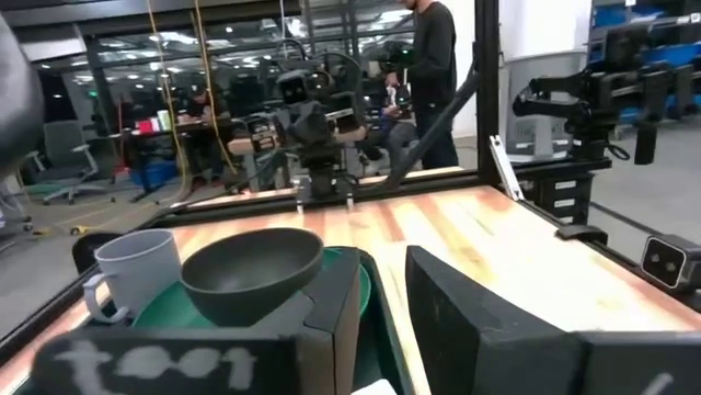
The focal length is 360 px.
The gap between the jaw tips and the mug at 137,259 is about 0.41 meters.
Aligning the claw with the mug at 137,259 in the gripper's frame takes 0.26 meters to the left and 0.15 meters down.
